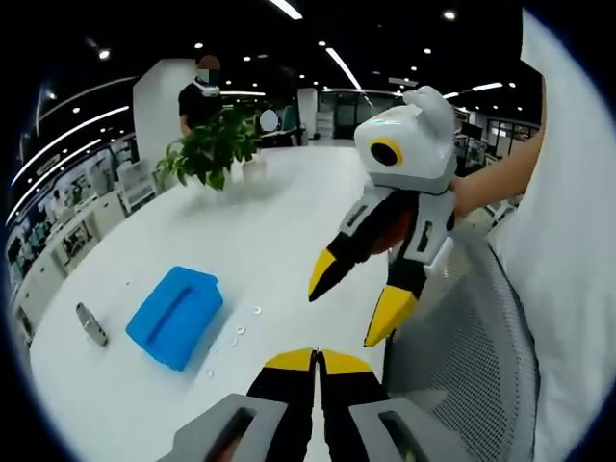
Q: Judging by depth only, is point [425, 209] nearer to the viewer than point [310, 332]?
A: Yes
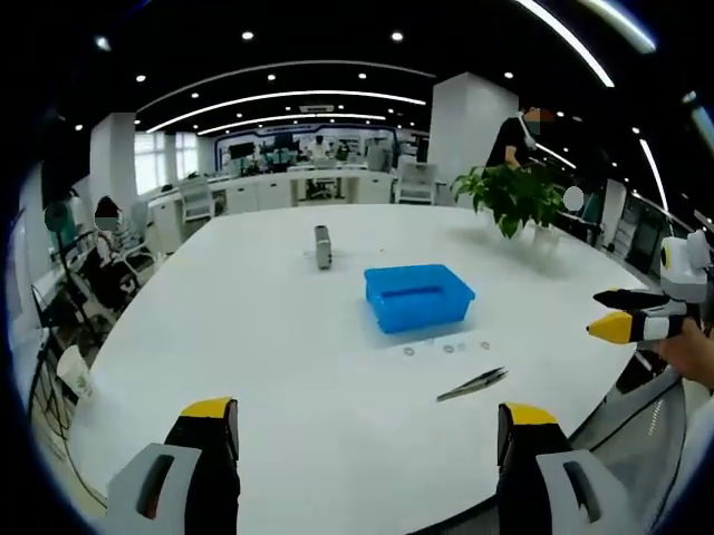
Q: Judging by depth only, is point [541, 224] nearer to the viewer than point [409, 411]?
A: No
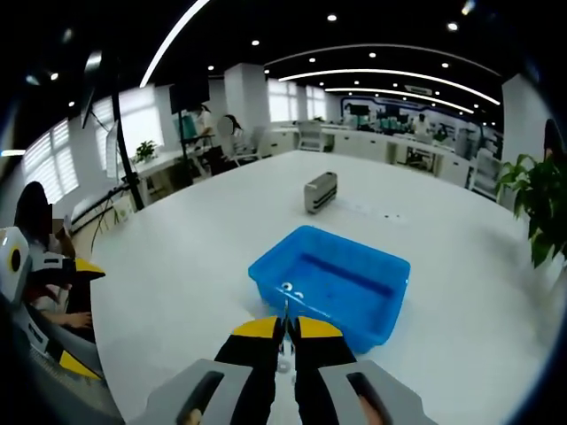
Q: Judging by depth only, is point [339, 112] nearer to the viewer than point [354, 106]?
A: No
